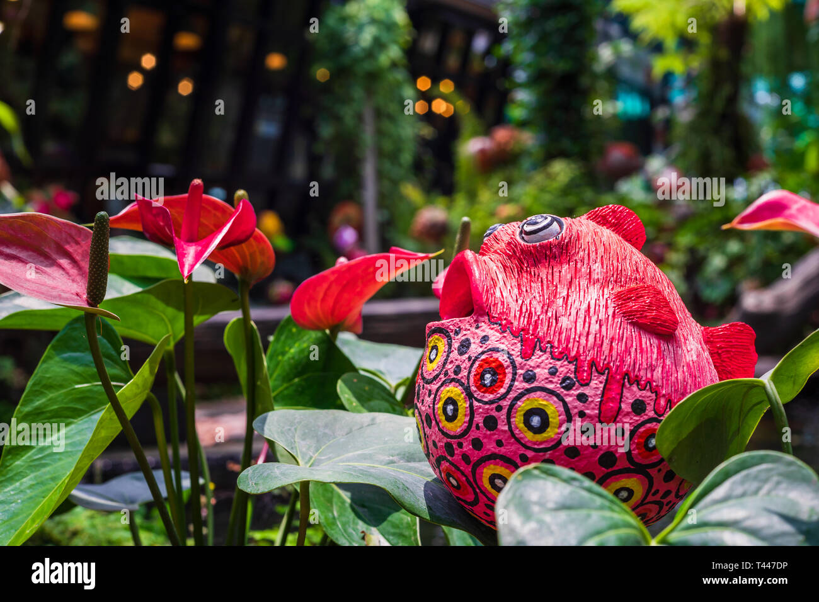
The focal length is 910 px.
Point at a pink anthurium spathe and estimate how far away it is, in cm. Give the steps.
Pixel: (347, 289)
Endpoints: (293, 318), (439, 251)
Size in pixels = √((439 - 293)² + (318 - 251)²) = 161 px
Real size ≈ 11.7 cm
Distance from the camera = focal length × real size / size in pixels = 910 × 11.7 / 161 = 66.1 cm
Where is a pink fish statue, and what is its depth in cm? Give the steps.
Pixel: (565, 362)
Endpoints: (418, 421), (747, 325)
Size in pixels = √((747 - 418)² + (421 - 325)²) = 343 px
Real size ≈ 20.5 cm
Distance from the camera = focal length × real size / size in pixels = 910 × 20.5 / 343 = 54.4 cm
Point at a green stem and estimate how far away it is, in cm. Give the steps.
Pixel: (193, 408)
Endpoints: (188, 281), (197, 544)
Size in pixels = √((197 - 188)² + (544 - 281)²) = 263 px
Real size ≈ 19.2 cm
Distance from the camera = focal length × real size / size in pixels = 910 × 19.2 / 263 = 66.4 cm
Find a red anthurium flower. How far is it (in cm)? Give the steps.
Pixel: (202, 232)
Endpoints: (125, 207), (274, 256)
Size in pixels = √((274 - 125)² + (256 - 207)²) = 157 px
Real size ≈ 10.2 cm
Distance from the camera = focal length × real size / size in pixels = 910 × 10.2 / 157 = 59.1 cm
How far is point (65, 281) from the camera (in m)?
0.550
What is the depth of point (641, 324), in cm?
53.8
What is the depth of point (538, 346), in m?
0.538
